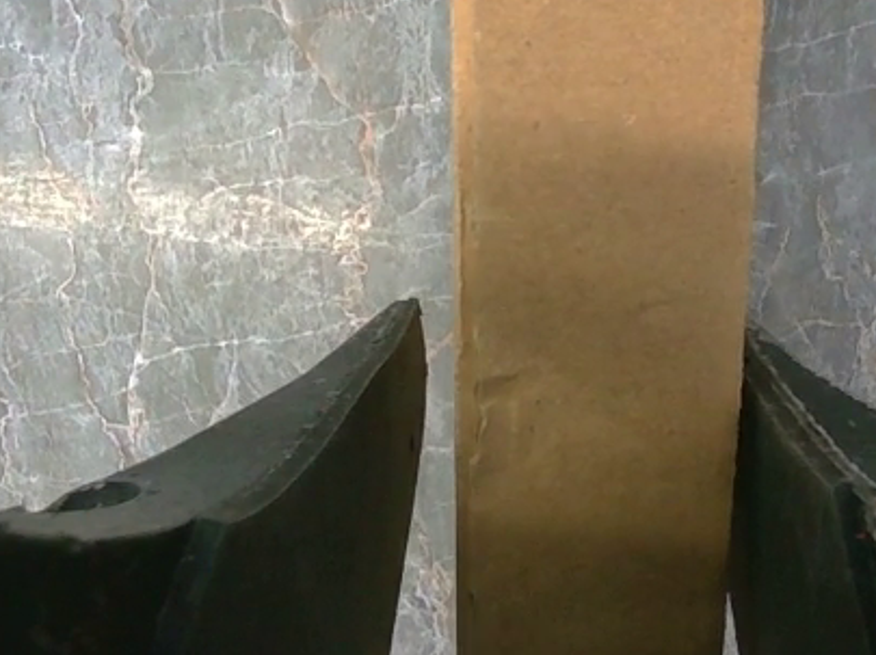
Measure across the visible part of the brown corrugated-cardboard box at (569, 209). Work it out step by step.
True size ~ 3.0 cm
Edges: (457, 209), (749, 209)
Size in the image = 749 - 457 = 292 px
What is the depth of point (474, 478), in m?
0.101
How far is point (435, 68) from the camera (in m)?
0.223
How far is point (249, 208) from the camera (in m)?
0.225
